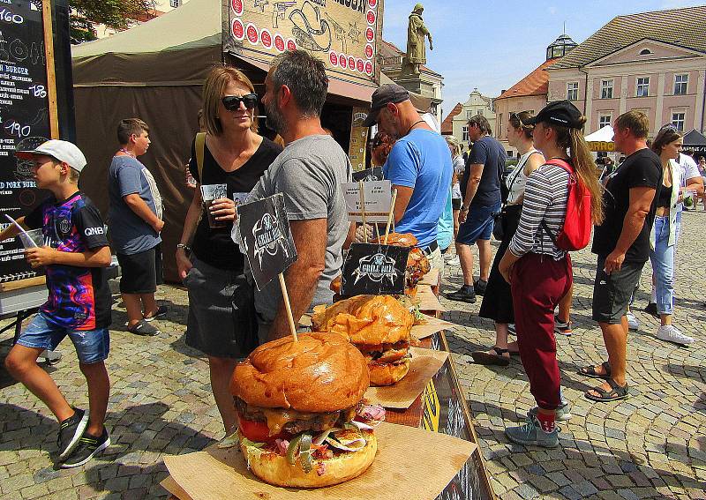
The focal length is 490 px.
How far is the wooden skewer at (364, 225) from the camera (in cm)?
255.5
